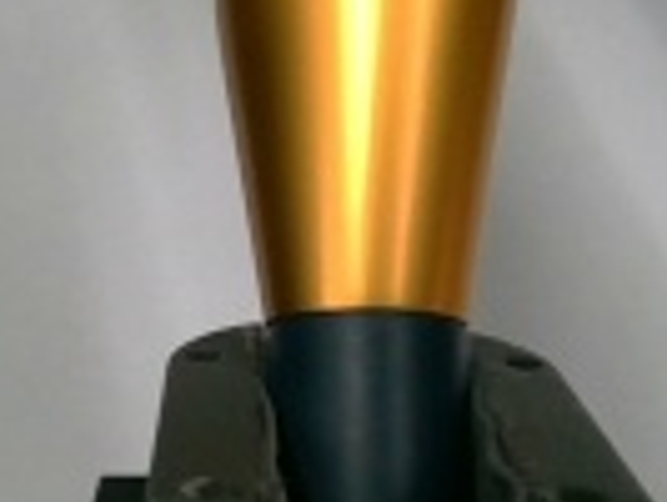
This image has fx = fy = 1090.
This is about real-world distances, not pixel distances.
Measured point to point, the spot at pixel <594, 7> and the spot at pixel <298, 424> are 7.1 inches apart.
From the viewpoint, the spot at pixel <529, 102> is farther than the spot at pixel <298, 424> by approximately 5.4 inches.
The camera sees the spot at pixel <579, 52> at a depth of 9.1 inches.
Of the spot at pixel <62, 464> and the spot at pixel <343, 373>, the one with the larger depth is the spot at pixel <62, 464>.
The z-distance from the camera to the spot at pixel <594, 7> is 9.5 inches.
